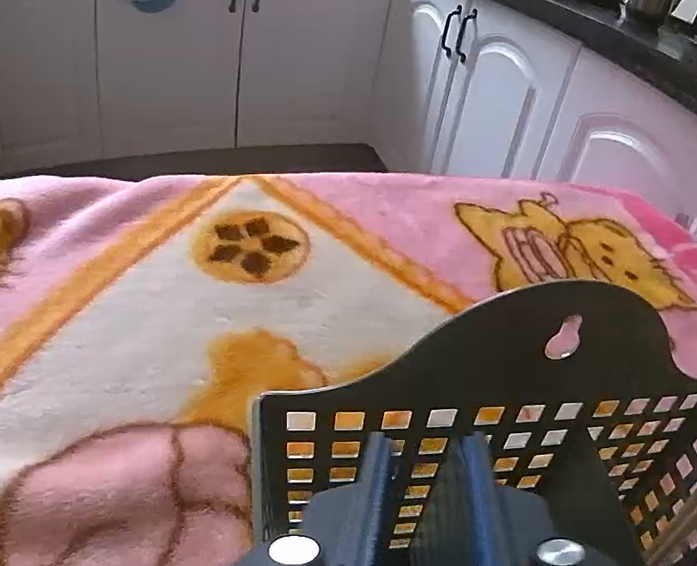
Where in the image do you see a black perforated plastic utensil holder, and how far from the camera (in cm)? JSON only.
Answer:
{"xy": [538, 431], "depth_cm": 16.8}

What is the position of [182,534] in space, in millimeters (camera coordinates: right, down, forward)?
(-81, 115, 221)

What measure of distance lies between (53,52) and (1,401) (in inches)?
51.59

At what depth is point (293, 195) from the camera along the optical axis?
1.513 ft

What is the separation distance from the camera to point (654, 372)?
6.19 inches

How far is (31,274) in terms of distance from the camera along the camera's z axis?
34.8 cm

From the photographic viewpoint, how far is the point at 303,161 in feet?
5.151

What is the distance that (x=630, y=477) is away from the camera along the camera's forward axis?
7.80 inches

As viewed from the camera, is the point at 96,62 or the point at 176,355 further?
the point at 96,62

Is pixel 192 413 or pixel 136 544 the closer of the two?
pixel 136 544

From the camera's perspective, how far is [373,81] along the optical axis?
153.0 centimetres

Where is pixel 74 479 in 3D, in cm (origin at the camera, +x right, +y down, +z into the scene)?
(-14.1, 9.4, 22.9)

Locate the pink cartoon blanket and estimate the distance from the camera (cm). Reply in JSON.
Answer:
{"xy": [99, 327], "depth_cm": 31.6}

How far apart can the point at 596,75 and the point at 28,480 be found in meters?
0.815

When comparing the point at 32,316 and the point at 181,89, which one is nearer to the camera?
the point at 32,316

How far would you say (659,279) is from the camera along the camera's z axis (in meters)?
0.436

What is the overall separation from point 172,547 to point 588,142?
0.755 metres

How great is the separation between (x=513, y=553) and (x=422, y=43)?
4.413ft

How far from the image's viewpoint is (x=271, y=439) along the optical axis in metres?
0.151
